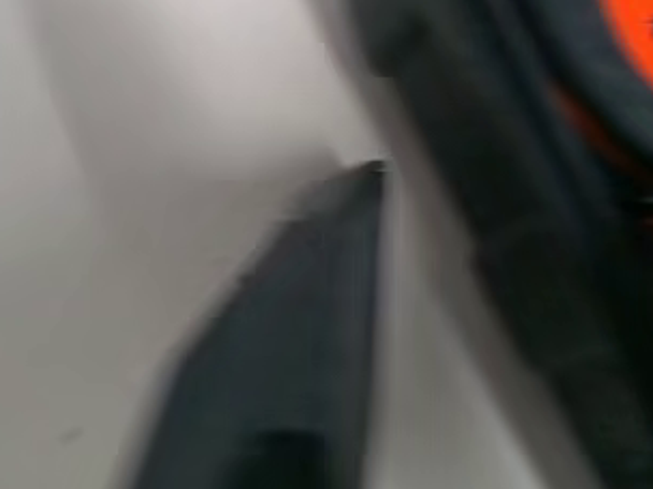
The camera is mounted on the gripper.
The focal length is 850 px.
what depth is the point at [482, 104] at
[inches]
approximately 3.9in

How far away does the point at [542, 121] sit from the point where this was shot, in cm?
approximately 9.6cm

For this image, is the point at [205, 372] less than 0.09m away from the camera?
yep

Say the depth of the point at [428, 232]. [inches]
approximately 4.6in

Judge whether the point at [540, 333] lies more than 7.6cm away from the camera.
yep

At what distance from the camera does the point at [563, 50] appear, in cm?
approximately 9.7cm

